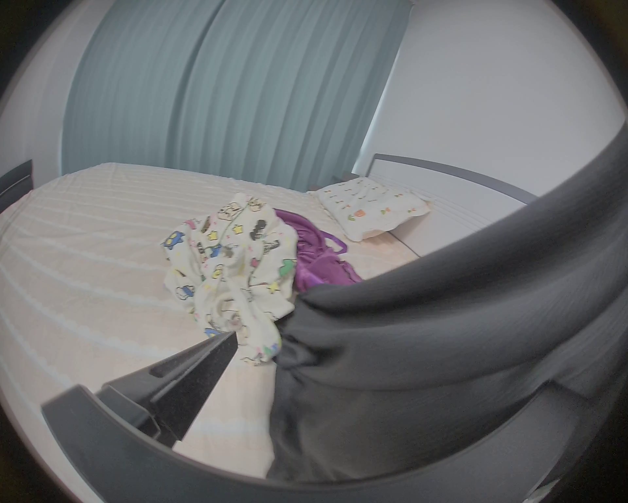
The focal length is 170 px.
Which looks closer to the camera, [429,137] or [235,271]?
[235,271]

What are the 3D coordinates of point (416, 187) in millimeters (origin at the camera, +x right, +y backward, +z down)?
(525, -755, -328)

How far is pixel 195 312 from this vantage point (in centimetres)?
18.9

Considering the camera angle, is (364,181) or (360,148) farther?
(360,148)

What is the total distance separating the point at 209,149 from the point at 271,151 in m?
0.523

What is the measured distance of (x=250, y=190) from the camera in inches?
33.95

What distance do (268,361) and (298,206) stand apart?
0.736m

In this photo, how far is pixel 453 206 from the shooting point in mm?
560

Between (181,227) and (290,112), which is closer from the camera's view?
(181,227)

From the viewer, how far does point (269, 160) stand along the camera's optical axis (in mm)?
1294

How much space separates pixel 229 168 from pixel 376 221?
4.129 feet

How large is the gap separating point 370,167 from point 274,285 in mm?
1232

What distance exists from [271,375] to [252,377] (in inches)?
0.93

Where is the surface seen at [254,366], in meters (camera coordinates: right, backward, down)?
(-0.073, -0.180, 0.144)

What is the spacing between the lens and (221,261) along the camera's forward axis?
243mm

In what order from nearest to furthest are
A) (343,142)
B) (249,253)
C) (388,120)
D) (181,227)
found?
(249,253)
(181,227)
(388,120)
(343,142)

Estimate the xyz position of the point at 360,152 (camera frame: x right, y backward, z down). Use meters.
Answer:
(0.430, -1.377, -0.892)

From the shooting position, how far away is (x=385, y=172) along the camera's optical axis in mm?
992

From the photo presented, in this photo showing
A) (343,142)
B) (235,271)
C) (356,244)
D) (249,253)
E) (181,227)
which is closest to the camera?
(235,271)

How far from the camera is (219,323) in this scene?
7.12 inches

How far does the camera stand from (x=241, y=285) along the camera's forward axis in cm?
20.2

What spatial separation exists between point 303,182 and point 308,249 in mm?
1339

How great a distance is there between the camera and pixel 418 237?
0.716 m
